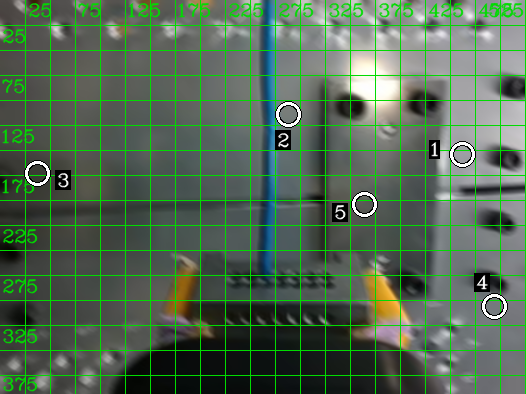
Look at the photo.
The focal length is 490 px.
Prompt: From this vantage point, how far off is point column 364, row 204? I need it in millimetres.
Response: 211 millimetres.

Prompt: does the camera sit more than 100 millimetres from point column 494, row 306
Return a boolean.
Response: True

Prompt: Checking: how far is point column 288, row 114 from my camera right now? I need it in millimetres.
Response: 201 millimetres.

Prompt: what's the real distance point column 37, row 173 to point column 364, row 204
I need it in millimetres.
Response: 133 millimetres.

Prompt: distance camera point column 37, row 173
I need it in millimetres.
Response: 196 millimetres.

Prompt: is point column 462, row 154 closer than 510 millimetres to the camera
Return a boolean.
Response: True

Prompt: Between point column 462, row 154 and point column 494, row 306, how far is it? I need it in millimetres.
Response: 79 millimetres.

